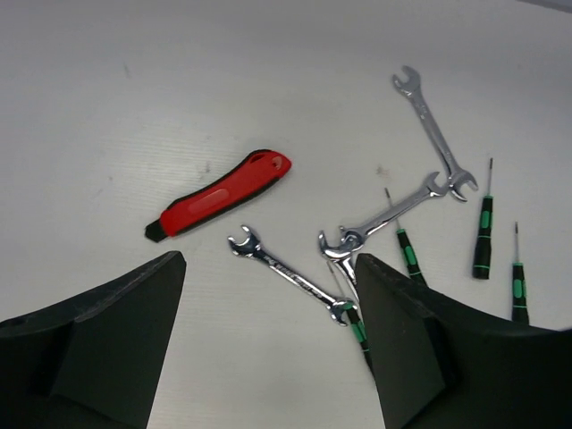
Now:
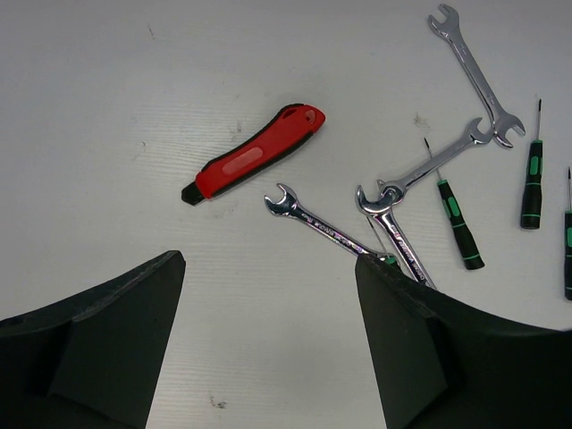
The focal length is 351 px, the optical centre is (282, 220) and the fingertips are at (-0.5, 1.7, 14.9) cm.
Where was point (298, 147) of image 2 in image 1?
[264, 190]
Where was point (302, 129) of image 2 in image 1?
[269, 173]
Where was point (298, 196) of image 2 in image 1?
[261, 238]
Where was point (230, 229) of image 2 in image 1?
[192, 268]
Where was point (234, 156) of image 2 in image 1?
[201, 196]
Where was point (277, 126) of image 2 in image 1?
[245, 169]
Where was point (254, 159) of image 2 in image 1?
[220, 200]
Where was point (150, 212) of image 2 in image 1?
[111, 247]
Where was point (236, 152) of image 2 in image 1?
[203, 192]
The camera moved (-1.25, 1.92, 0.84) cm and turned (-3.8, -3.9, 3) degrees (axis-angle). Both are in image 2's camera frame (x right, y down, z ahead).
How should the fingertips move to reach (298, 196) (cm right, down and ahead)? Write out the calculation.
Match in image 1: (261, 238)
Lens distortion: small
Corrected for the turn = (261, 238) rotated by (3.8, 3.9, -3) degrees = (285, 215)
Disparity in y = 215 - 196 = 19 px
Pixels from centre = 215 - 220 = -5 px
Depth = (focal length × move down - pixels from centre × move ahead) / disparity = (351 × 1.92 - (-5) × 0.84) / 19 = (673.92 - (-4.2)) / 19 = 678.12 / 19 = 35.7 cm
Right of the camera = (x - centre x) × depth / focal length = (298 - 282) × 35.7 / 351 = 1.6 cm
Down from the camera = (y - centre y) × depth / focal length = (196 - 220) × 35.7 / 351 = -2.4 cm
Offset = (right, down, depth) - fingertips = (1.6, -2.4, 35.7) - (-0.5, 1.7, 14.9) = (2.1, -4.1, 20.8) cm
Would closing now pinch that exact spot? no
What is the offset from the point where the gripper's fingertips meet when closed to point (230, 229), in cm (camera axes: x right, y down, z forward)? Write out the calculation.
Match in image 1: (192, 268)
Lens distortion: small
Corrected for the turn = (192, 268) rotated by (3.8, 3.9, -3) degrees = (220, 248)
Disparity in y = 248 - 229 = 19 px
Pixels from centre = 248 - 220 = 28 px
Depth = (focal length × move down - pixels from centre × move ahead) / disparity = (351 × 1.92 - 28 × 0.84) / 19 = (673.92 - 23.52) / 19 = 650.4 / 19 = 34.2 cm
Right of the camera = (x - centre x) × depth / focal length = (230 - 282) × 34.2 / 351 = -5.1 cm
Down from the camera = (y - centre y) × depth / focal length = (229 - 220) × 34.2 / 351 = 0.9 cm
Offset = (right, down, depth) - fingertips = (-5.1, 0.9, 34.2) - (-0.5, 1.7, 14.9) = (-4.6, -0.8, 19.3) cm
Would closing now pinch that exact spot? no
